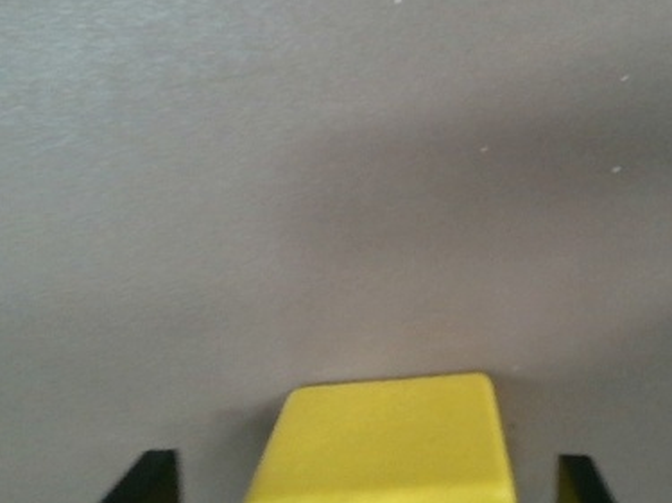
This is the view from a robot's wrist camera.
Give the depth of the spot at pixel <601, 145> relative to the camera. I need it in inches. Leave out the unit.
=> 6
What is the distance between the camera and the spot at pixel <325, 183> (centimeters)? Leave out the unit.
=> 16
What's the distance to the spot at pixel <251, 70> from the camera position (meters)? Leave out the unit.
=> 0.16
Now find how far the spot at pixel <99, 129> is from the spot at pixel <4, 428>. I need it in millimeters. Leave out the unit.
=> 83
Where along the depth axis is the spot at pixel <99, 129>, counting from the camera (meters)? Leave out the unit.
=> 0.17
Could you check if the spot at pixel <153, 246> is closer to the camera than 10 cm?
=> No.
